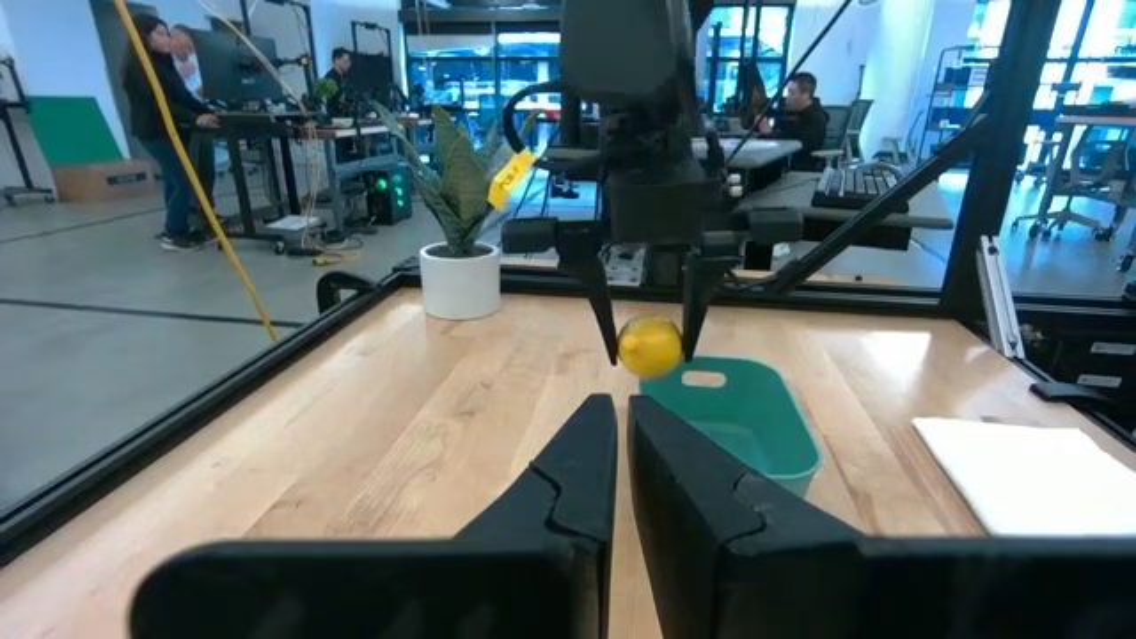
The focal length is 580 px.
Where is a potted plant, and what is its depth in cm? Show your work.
Position in the image: (458, 263)
Edges: (438, 107), (487, 315)
Size in pixels = √((487 - 438)² + (315 - 107)²) = 214 px
True size ≈ 23.6 cm
Depth = focal length · true size / size in pixels = 580 · 23.6 / 214 = 64.0 cm
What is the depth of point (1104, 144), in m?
3.696
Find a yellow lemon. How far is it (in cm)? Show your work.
Position in the image: (648, 336)
Edges: (618, 351), (680, 344)
Size in pixels = √((680 - 618)² + (351 - 344)²) = 62 px
True size ≈ 4.0 cm
Depth = focal length · true size / size in pixels = 580 · 4.0 / 62 = 37.4 cm
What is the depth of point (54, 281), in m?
3.396
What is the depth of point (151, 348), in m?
2.551
